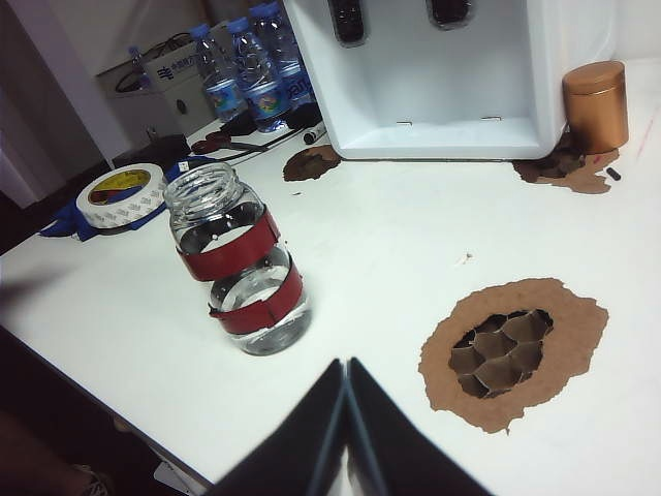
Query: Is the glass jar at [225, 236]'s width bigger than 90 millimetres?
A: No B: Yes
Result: A
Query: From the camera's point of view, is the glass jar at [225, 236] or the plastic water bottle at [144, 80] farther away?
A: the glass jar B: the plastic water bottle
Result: B
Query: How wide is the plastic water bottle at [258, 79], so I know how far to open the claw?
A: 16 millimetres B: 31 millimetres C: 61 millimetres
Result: C
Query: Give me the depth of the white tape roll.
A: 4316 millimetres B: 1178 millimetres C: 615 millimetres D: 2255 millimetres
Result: C
